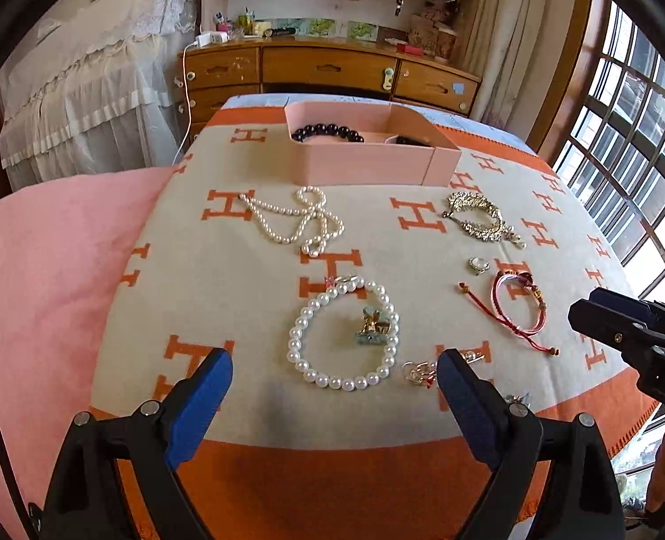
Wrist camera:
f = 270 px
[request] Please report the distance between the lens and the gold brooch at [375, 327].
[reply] I'd estimate 6.3 inches.
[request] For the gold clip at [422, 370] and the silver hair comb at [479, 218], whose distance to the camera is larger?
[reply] Looks like the silver hair comb.
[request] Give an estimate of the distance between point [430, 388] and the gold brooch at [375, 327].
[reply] 2.1 inches or so.
